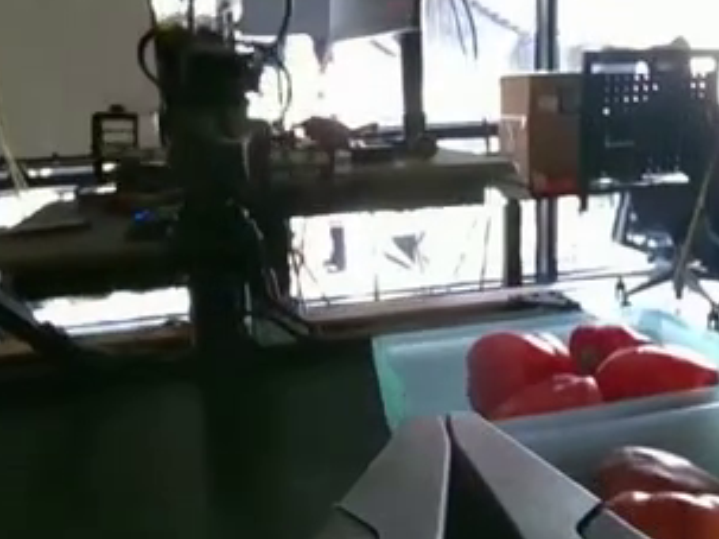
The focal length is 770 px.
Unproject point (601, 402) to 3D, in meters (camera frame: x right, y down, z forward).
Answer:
(0.154, 0.085, 0.481)

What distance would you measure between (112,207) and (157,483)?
3.144 ft

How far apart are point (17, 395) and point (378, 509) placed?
70.9cm

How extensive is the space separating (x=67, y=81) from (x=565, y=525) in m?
3.262

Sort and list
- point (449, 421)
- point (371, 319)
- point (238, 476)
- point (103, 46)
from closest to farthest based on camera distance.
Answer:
1. point (449, 421)
2. point (238, 476)
3. point (371, 319)
4. point (103, 46)

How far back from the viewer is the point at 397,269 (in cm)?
357.7

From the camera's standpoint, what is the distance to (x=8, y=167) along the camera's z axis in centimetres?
298.2

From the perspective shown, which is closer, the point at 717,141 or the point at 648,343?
the point at 648,343

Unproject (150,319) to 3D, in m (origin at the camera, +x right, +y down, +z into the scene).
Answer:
(-0.261, 0.064, 0.973)

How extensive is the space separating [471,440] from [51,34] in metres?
3.268

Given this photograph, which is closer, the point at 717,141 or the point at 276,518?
the point at 276,518

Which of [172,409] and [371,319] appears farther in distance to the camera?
[371,319]

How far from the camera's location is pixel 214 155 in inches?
21.73

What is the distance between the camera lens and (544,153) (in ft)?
8.438

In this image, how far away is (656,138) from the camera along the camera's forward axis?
247.3 cm

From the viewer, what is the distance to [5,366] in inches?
29.50

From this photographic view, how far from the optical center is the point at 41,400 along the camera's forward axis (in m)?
0.693

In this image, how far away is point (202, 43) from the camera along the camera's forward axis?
0.611m

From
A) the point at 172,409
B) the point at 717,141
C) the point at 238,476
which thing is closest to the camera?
the point at 238,476

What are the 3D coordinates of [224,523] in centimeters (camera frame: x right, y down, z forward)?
(-8.3, 15.6, 46.7)

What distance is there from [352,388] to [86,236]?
66.1 centimetres

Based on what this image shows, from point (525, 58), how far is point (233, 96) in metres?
3.541

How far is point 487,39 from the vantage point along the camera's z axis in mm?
3850
